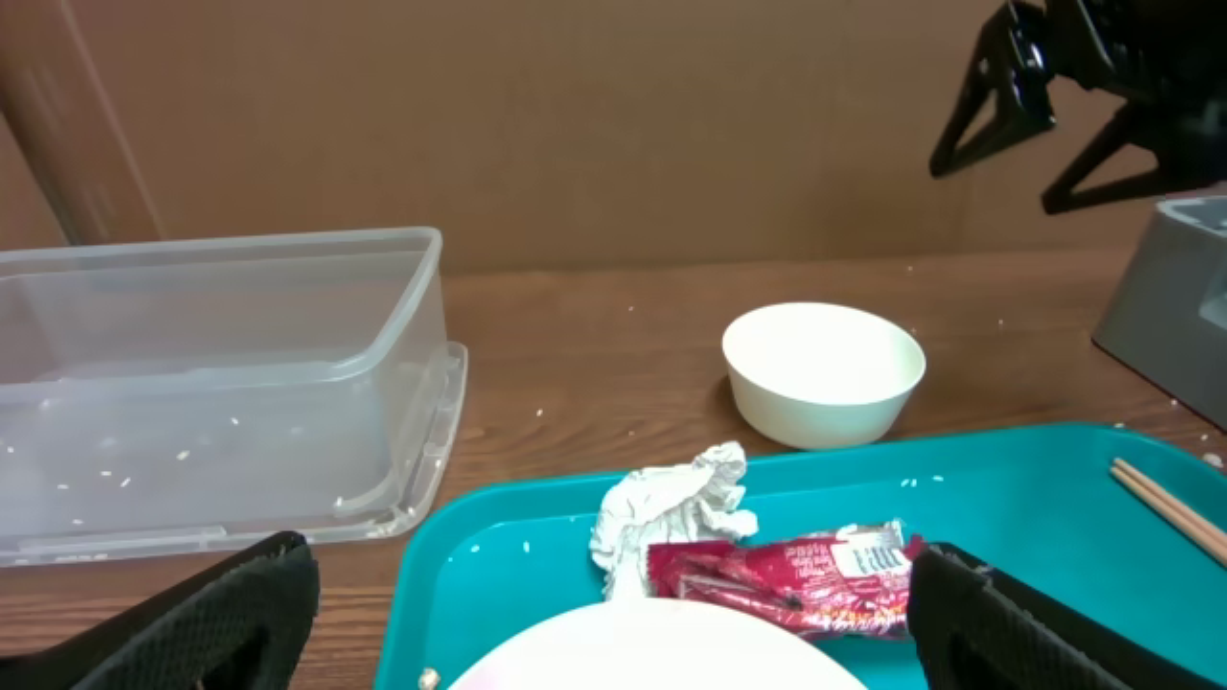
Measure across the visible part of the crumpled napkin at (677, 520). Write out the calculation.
True size ≈ 7.6 cm
Endpoints: (590, 548), (740, 501)
Size in the image = √((740 − 590)² + (548 − 501)²) = 157 px
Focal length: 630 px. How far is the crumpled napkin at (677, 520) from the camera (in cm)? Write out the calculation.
Distance from the camera = focal length × true size ÷ size in the image = 630 × 7.6 ÷ 157 = 30.5 cm
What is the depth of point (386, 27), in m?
0.510
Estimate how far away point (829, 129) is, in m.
0.556
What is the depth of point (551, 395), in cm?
43.3
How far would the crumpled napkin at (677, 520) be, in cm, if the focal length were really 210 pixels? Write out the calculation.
Distance from the camera = focal length × true size ÷ size in the image = 210 × 7.6 ÷ 157 = 10.2 cm
